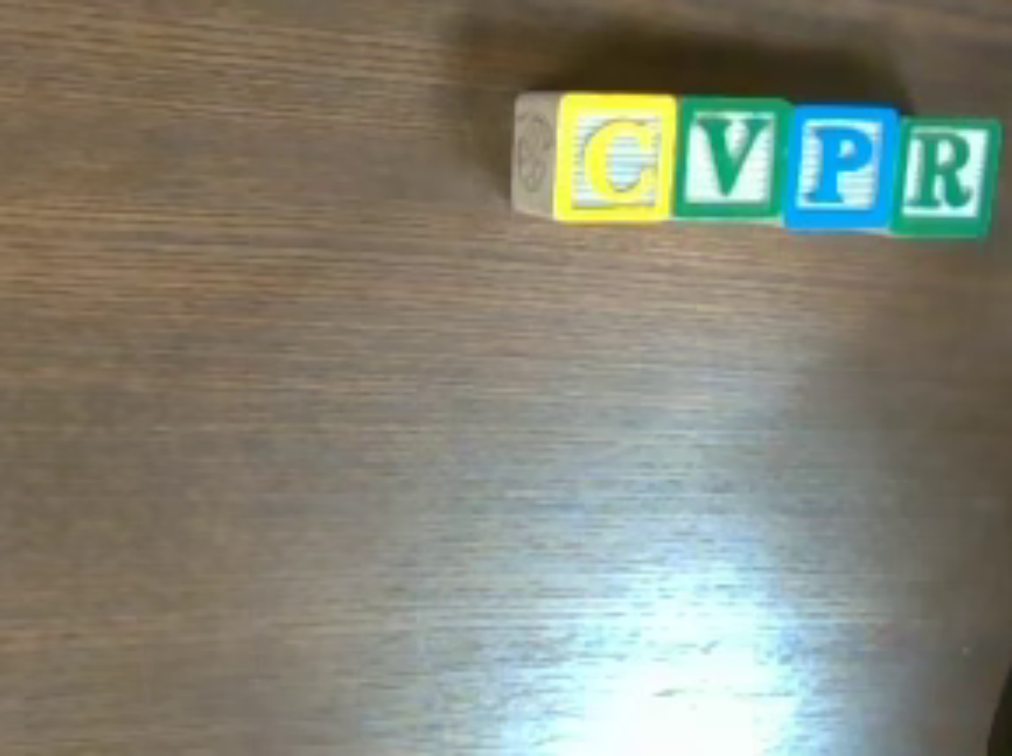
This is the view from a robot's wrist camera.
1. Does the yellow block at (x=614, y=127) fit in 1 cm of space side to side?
no
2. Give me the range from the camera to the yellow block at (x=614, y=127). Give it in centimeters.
26.7 cm
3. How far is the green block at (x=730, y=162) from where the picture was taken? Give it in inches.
10.8 in
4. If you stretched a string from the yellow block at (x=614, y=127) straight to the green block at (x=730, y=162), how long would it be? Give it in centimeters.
3.2 cm
